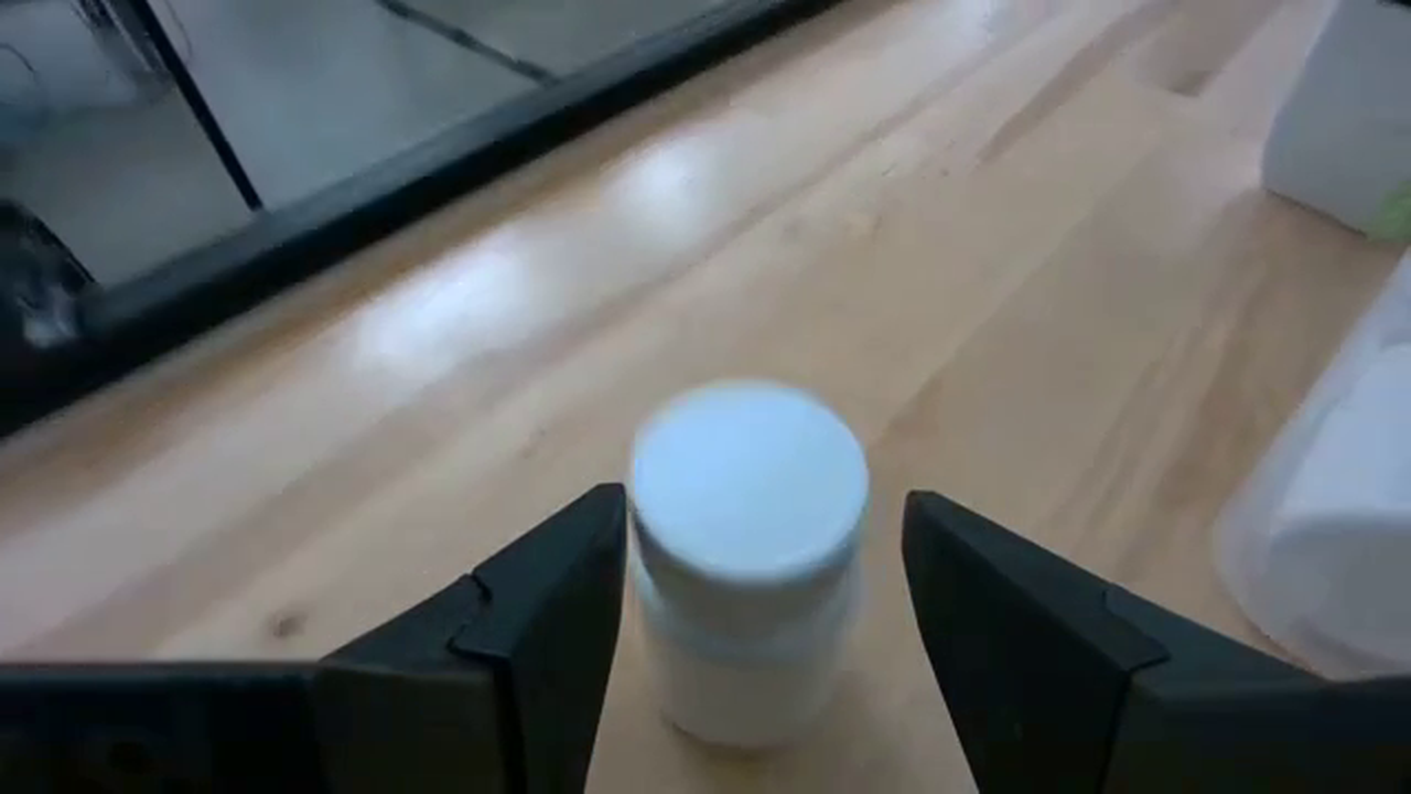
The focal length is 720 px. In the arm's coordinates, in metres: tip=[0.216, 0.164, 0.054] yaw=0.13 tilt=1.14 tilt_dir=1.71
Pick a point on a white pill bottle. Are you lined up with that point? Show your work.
White pill bottle: at (746, 484)
Going straight down, the gripper lands at: (776, 527)
Error right in the image ~ -0.004 m
Error up in the image ~ 0.005 m
Image right, in the arm's axes = (cos(yaw), sin(yaw)) = (cos(0.13), sin(0.13)) = (0.992, 0.130)
Image up, in the arm's axes = (-sin(yaw), cos(yaw)) = (-0.130, 0.992)
Move = error right * image right + error up * image up = -0.004 * (0.992, 0.130) + 0.005 * (-0.130, 0.992) = (-0.005, 0.004) m
Goal = tip + move = (0.216, 0.164) + (-0.005, 0.004) = (0.211, 0.168) m
Distance to move = sqrt((-0.005)**2 + 0.004**2) = 0.006 m
Lined up (within 0.02 m)? 0.006 < 0.02, so yes
